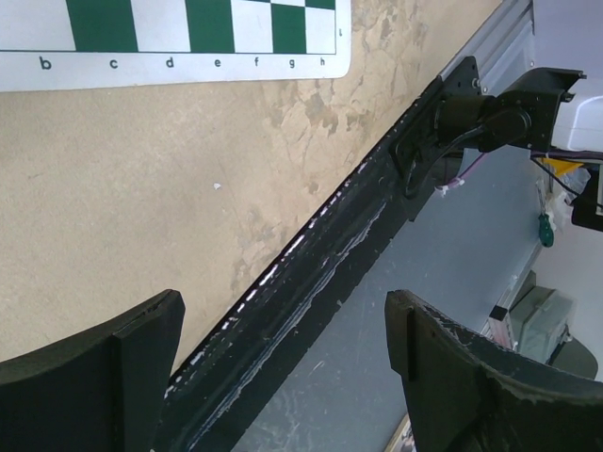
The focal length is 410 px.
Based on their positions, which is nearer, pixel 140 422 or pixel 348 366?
pixel 140 422

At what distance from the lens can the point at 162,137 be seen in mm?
288

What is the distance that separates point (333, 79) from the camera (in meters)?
0.385

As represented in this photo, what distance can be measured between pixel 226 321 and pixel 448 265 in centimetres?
39.5

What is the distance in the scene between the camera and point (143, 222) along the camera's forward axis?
293mm

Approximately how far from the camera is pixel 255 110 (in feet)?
1.097

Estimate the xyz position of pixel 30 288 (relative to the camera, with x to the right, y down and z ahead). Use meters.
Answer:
(-0.169, 0.039, 0.253)

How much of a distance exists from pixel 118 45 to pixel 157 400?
224 millimetres

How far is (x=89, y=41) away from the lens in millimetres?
244

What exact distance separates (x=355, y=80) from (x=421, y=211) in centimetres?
21.0

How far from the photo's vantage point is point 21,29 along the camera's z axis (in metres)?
0.221

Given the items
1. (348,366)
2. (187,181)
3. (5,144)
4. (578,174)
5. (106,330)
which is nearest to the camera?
(106,330)

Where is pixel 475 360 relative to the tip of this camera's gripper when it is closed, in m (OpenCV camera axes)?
(0.040, 0.001, -0.067)

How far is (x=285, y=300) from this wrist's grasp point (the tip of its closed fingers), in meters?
0.260

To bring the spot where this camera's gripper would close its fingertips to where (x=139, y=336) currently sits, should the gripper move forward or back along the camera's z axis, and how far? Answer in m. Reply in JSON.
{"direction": "back", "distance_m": 0.040}

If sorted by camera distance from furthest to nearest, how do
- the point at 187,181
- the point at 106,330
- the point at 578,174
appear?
the point at 578,174
the point at 187,181
the point at 106,330

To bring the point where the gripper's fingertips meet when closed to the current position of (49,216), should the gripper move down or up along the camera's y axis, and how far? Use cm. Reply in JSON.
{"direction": "up", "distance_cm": 3.2}

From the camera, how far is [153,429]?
0.119m

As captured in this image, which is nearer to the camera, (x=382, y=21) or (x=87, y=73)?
(x=87, y=73)

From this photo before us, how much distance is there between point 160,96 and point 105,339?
225 millimetres

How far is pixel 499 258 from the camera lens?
0.766 metres

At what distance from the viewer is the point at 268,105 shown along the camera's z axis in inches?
13.47

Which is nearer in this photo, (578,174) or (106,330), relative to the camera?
(106,330)

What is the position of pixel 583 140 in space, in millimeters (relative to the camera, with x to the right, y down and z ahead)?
(272, -82, 381)

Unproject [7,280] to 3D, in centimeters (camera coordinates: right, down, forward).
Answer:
(-17.6, 3.2, 24.4)

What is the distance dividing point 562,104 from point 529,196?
0.473 metres

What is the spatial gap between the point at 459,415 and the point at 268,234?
300 millimetres
